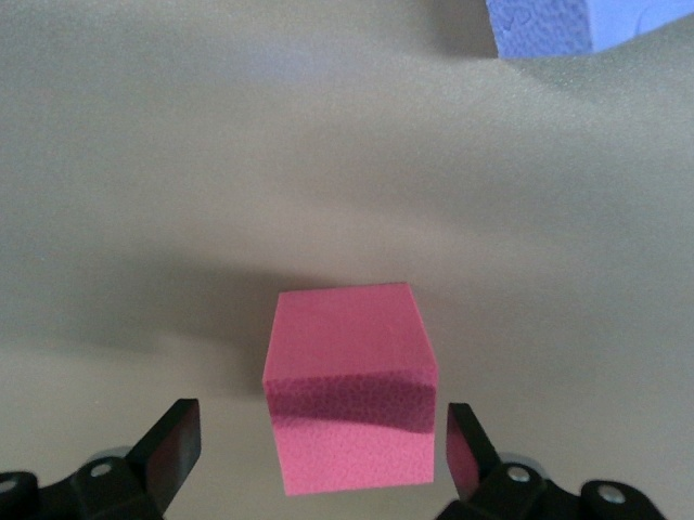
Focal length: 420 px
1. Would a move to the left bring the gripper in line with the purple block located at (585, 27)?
No
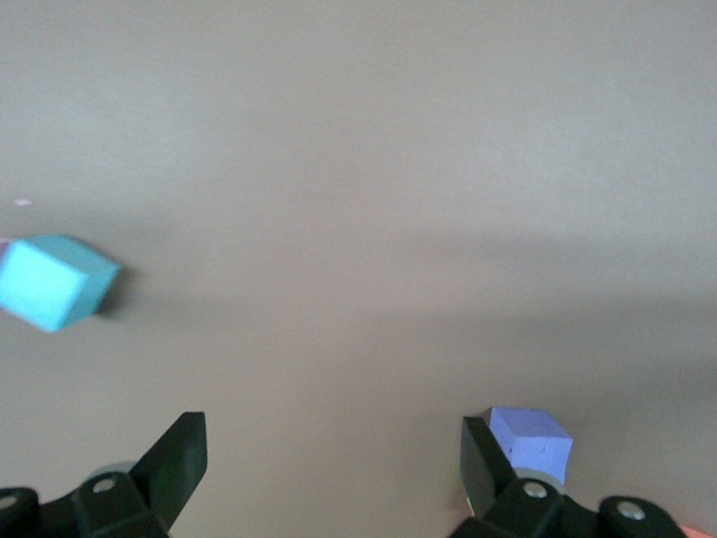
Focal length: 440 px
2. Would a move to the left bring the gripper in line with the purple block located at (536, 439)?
No
